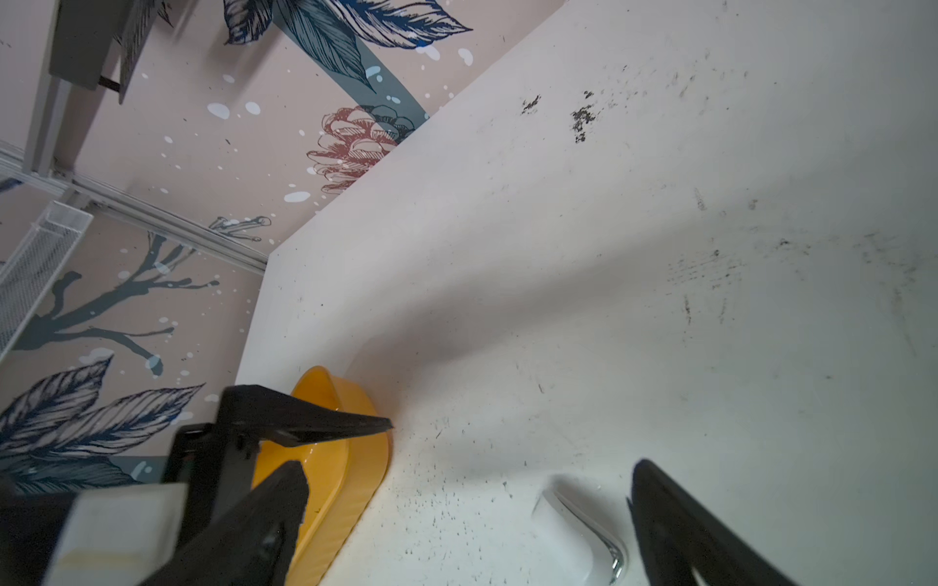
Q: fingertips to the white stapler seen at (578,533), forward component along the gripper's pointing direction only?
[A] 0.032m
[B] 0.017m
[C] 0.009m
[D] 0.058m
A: D
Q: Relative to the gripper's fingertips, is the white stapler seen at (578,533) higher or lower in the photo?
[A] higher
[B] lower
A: B
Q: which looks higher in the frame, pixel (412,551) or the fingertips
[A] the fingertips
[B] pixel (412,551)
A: A
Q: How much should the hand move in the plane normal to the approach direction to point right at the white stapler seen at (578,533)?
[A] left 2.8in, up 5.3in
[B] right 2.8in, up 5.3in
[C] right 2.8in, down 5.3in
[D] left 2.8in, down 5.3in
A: C
